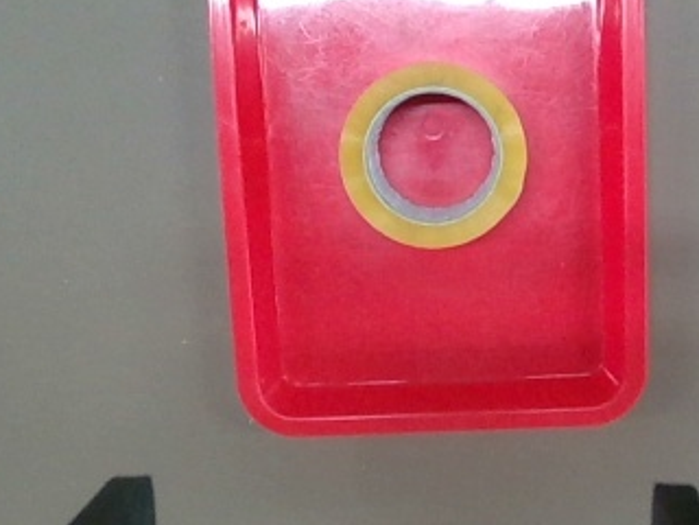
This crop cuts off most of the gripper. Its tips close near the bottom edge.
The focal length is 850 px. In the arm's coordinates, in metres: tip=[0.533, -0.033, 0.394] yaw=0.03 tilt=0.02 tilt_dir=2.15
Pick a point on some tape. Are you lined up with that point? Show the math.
Tape: at (424, 226)
Going straight down, the gripper lands at: (449, 237)
Offset right in the image ≈ -0.015 m
Offset up in the image ≈ 0.007 m
Image right, in the arm's axes = (cos(yaw), sin(yaw)) = (cos(0.03), sin(0.03)) = (1.000, 0.030)
Image up, in the arm's axes = (-sin(yaw), cos(yaw)) = (-0.030, 1.000)
Move = offset right · image right + offset up · image up = -0.015 · (1.000, 0.030) + 0.007 · (-0.030, 1.000) = (-0.015, 0.007) m
Goal = tip + move = (0.533, -0.033) + (-0.015, 0.007) = (0.518, -0.026) m
Length of the move = √((-0.015)² + 0.007²) = 0.017 m
Lined up (within 0.02 m)? 0.017 < 0.02, so yes
